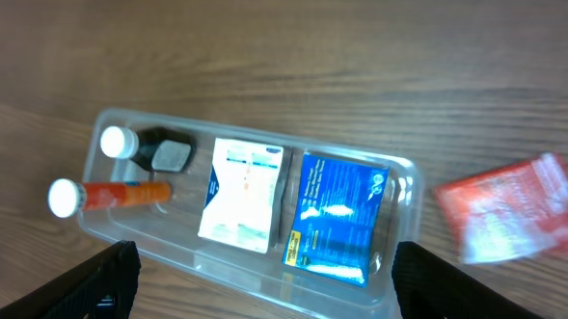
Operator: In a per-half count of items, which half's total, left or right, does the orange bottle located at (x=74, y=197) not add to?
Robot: right
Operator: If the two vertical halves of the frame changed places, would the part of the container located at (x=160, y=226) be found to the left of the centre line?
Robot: no
